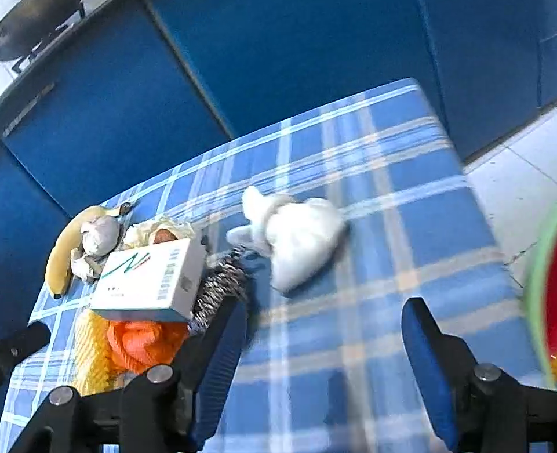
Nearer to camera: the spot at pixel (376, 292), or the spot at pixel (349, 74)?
The spot at pixel (376, 292)
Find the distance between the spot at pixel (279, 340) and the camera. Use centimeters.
About 22.0 centimeters
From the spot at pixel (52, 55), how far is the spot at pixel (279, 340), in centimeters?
About 58.9 centimeters
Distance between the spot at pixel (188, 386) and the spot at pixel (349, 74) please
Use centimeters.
About 68.0 centimeters
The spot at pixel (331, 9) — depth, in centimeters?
About 55.4 centimeters
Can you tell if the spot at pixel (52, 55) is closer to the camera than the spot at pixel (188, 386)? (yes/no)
No
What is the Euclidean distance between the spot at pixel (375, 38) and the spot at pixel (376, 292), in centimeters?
About 58.5 centimeters
